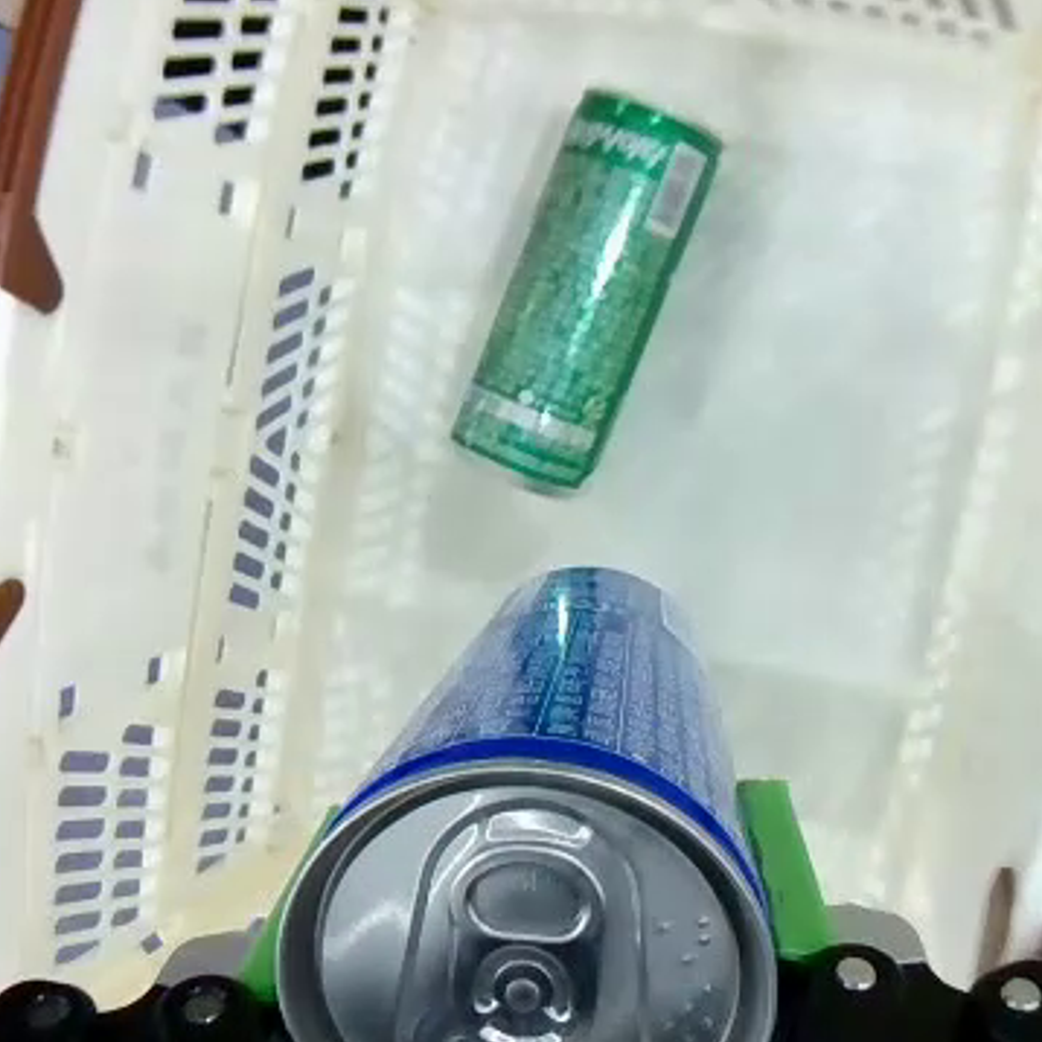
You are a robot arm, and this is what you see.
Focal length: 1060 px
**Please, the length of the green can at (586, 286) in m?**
0.128

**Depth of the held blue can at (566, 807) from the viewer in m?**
0.108

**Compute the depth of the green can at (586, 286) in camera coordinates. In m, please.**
0.328

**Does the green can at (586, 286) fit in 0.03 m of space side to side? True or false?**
False.

